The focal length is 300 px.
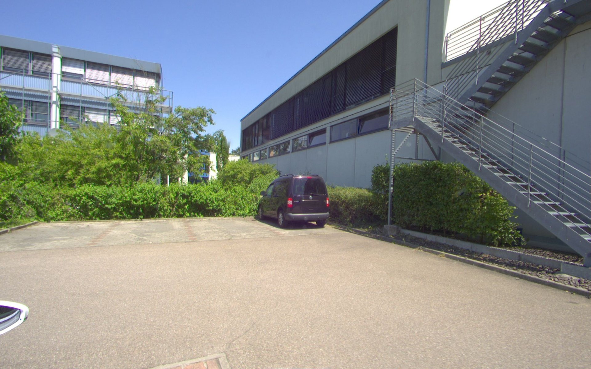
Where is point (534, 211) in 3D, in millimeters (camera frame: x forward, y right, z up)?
(5668, 4475, -376)

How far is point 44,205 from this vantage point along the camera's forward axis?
11.2 metres

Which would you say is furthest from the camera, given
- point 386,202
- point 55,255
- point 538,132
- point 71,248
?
point 386,202

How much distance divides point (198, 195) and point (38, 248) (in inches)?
251

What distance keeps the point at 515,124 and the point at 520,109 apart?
4.88ft

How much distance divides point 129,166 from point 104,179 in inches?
71.3

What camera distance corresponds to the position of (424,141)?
1105 centimetres

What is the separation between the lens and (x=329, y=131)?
57.7ft

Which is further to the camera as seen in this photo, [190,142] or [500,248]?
[190,142]

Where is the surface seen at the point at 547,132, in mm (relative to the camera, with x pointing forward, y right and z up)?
(7456, 6214, 1379)

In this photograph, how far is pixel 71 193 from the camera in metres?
11.4

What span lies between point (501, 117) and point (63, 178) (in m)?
15.8

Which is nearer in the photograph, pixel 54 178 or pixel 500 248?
pixel 500 248

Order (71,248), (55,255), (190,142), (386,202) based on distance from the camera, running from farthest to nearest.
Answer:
(190,142), (386,202), (71,248), (55,255)

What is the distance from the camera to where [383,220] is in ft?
35.1

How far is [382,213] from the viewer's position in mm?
9796

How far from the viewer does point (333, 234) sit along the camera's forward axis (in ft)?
31.9

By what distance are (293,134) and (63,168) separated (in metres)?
14.3

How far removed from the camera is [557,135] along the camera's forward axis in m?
7.25

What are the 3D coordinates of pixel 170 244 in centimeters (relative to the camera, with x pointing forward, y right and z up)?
(757, -314, -132)

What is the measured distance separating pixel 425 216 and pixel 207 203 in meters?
9.00

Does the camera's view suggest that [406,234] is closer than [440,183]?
No

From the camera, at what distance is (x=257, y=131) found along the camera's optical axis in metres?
32.9
